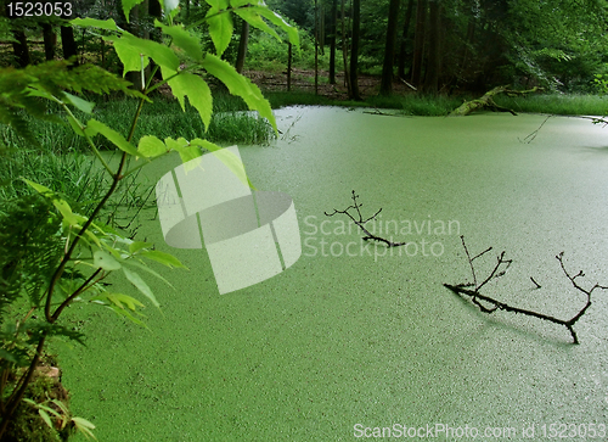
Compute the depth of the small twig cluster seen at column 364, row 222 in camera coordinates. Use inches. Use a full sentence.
In camera coordinates, the small twig cluster seen at column 364, row 222 has a depth of 164.9 inches.
